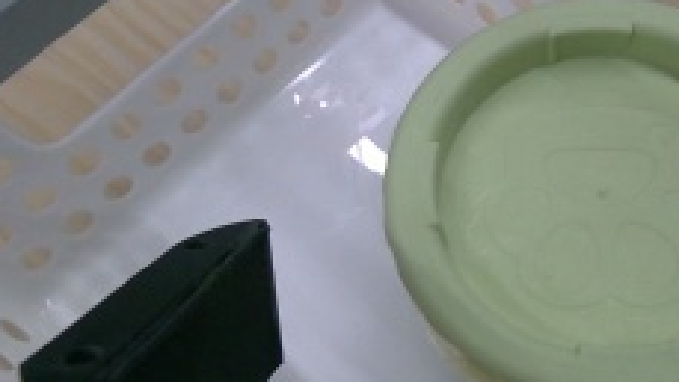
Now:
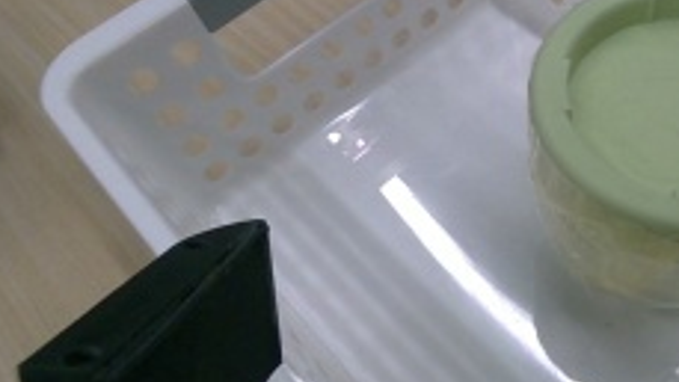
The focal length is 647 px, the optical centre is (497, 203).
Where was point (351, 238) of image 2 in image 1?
hidden
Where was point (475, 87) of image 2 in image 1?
[364, 114]
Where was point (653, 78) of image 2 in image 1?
[557, 150]
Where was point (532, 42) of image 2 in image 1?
[432, 50]
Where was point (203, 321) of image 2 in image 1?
on the gripper
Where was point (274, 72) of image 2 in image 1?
[88, 133]
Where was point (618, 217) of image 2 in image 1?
[506, 381]
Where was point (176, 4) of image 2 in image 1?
out of view
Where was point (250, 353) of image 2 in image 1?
on the gripper
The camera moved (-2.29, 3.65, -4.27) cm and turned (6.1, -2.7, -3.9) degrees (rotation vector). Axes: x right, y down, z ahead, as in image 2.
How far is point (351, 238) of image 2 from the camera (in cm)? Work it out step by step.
Match in image 1: hidden, so can't triangulate
Depth by eye ≈ 22.3 cm
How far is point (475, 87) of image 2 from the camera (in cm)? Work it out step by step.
Match in image 1: (364, 114)
Lens distortion: small
Without the rotation = (364, 114) rotated by (-6.1, 2.7, 3.9) degrees = (401, 176)
Parallax in y = 176 − 87 = 89 px
Pixels from centre = 176 − 203 = -27 px
Depth = (focal length × move down − pixels from centre × move ahead) ÷ parallax = (647 × 3.65 − (-27) × (-4.27)) ÷ 89 = (2361.55 − 115.29) ÷ 89 = 2246.26 ÷ 89 = 25.2 cm
